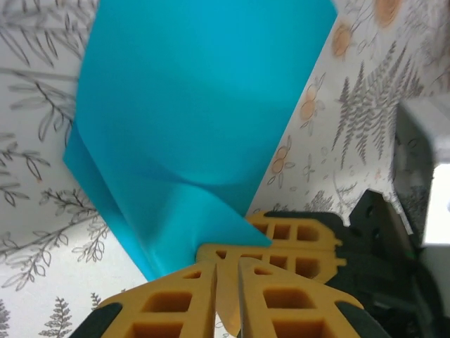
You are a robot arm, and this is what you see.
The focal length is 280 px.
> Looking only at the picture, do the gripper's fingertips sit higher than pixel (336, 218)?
No.
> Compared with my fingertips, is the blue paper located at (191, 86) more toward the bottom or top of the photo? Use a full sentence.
The blue paper located at (191, 86) is nearer the top of the photo than the fingertips.
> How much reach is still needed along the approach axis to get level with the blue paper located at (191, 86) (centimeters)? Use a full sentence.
Along the tool axis, the blue paper located at (191, 86) sits beyond the tool tip by 4.1 cm.
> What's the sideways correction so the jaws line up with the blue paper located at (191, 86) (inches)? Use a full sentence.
The lateral move that lines the hand up with the blue paper located at (191, 86) is 0.6 in to the left.
